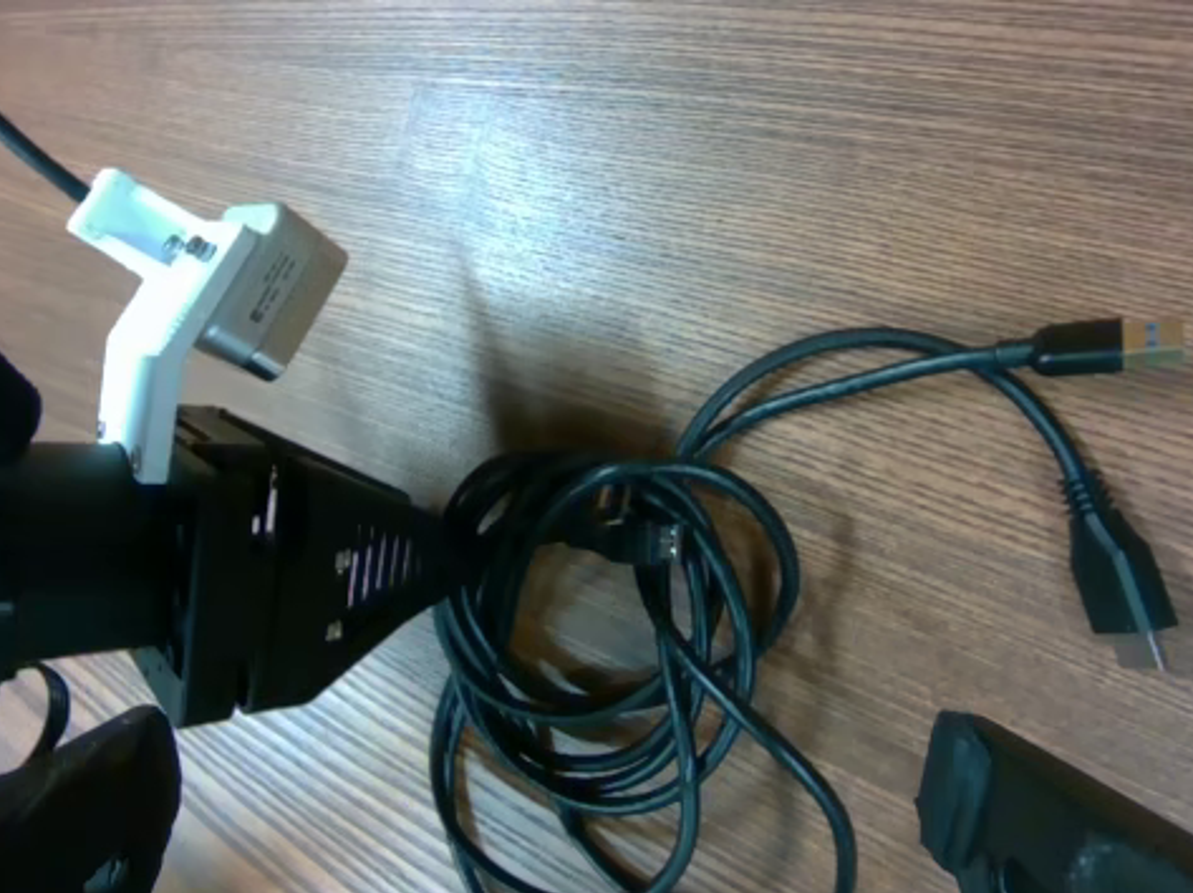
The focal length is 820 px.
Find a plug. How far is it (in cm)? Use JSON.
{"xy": [1116, 571], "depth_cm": 20.8}
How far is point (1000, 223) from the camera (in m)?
0.232
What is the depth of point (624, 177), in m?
0.283
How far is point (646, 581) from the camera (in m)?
0.258
